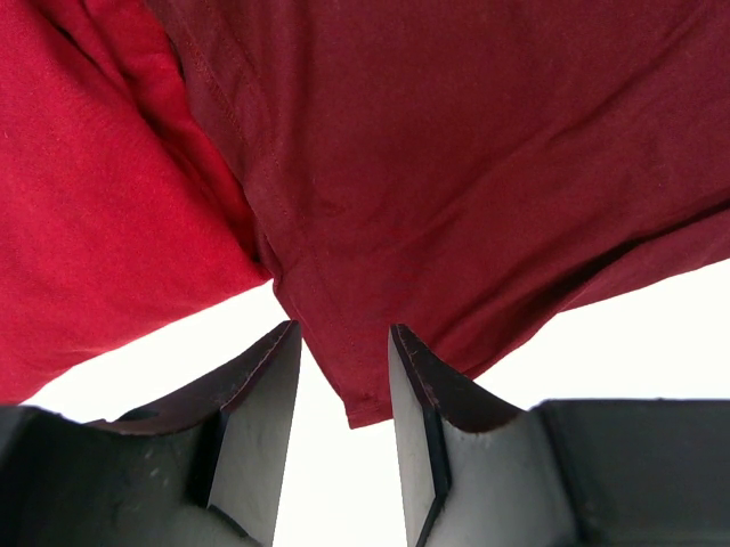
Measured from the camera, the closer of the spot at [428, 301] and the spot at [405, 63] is the spot at [405, 63].
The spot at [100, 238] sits 19.6 centimetres from the camera.
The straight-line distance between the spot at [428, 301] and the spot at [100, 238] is 16.1 centimetres.
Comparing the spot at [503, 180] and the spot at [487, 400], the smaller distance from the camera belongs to the spot at [487, 400].
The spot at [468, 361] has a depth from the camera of 25.3 centimetres.
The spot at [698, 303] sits 22.6 centimetres from the camera.
